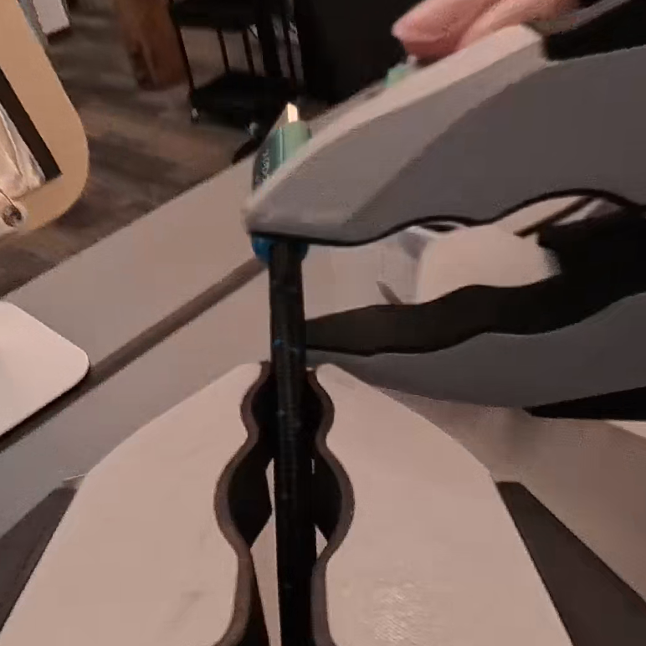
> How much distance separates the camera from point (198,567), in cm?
The camera is 7.7 centimeters from point (198,567).
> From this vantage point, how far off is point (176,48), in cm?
Depth: 315.4 centimeters.
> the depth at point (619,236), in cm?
14.5 centimeters or so.
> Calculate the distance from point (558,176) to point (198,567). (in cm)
About 8.5 centimeters apart.
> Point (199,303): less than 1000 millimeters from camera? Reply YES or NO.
YES
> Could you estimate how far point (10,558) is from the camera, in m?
Somewhere near 0.078 meters.
